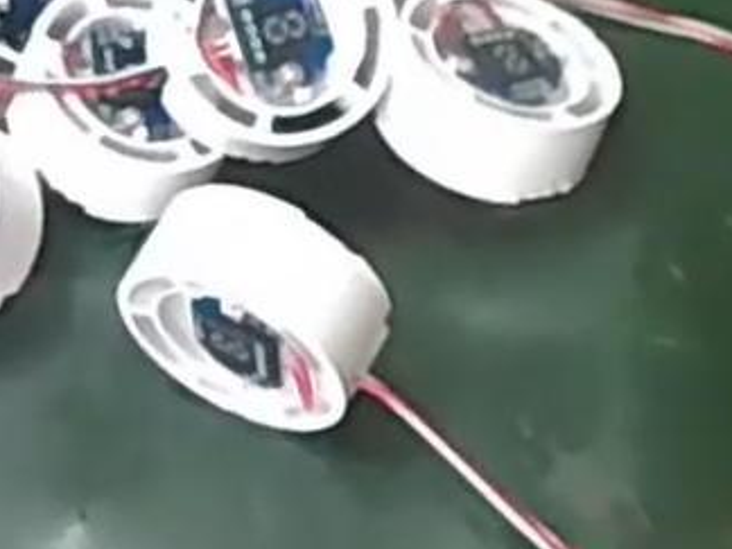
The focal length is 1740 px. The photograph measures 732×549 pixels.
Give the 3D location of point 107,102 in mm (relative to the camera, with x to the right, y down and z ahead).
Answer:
(-61, -41, 408)

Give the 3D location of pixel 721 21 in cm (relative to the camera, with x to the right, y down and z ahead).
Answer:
(9.1, -6.4, 44.3)

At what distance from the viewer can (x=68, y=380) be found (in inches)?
15.64

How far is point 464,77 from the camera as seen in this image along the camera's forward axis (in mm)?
397

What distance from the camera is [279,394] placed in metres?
0.379

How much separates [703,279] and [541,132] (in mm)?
50

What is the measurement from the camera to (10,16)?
0.414 meters

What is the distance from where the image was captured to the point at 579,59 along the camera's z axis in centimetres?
41.5

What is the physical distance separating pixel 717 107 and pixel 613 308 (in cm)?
6.3

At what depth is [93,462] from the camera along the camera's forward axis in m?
0.387

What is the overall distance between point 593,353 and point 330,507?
6.7cm

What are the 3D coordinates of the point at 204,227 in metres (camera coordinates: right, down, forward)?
(-0.034, -0.010, 0.362)

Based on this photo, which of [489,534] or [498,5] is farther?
[498,5]

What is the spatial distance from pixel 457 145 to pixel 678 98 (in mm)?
60

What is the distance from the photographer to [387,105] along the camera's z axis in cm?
40.1

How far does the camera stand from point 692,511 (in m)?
0.366

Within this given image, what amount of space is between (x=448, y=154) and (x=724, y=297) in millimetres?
70

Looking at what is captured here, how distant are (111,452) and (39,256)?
0.173 feet

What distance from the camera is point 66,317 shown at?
0.405m
